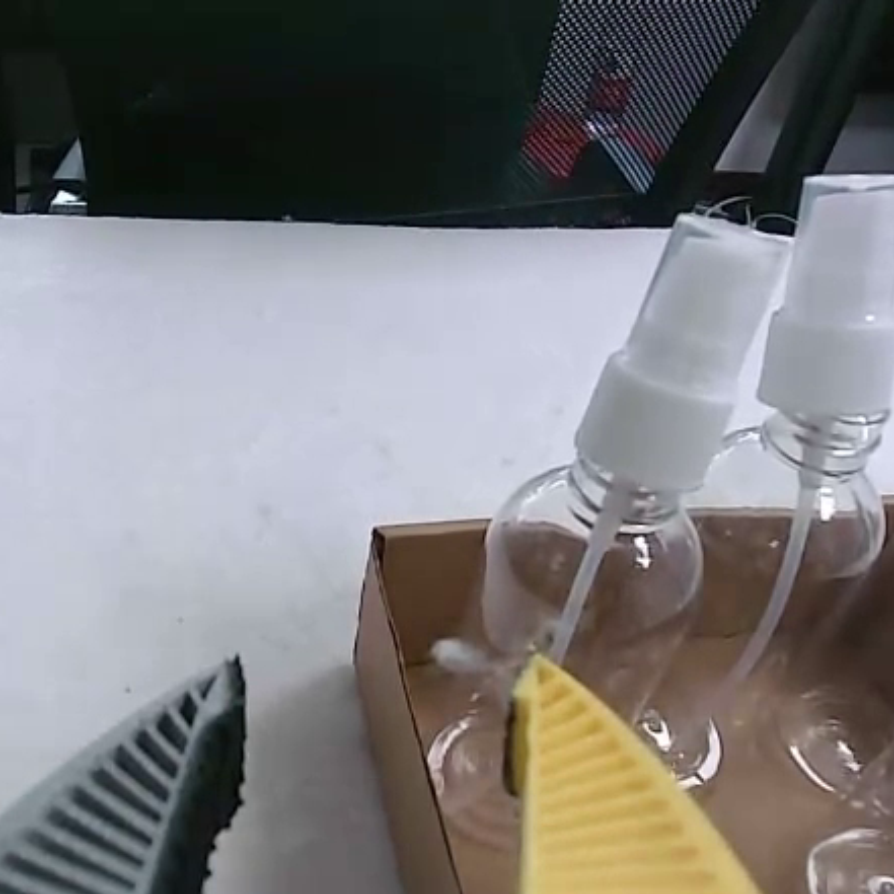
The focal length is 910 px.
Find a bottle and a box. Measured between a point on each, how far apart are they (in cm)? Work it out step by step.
Bottle: pixel (590, 578), depth ≈ 17.0 cm
Box: pixel (420, 578), depth ≈ 24.3 cm
Gap across the image ≈ 2.4 cm
Depth gap = 24.3 − 17.0 = 7.3 cm
Total distance = √(gap across the image² + depth gap²) = √(2.4² + 7.3²) = 7.7 cm
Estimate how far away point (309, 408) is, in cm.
35.2
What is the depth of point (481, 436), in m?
0.342
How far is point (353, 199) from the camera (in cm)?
63.8
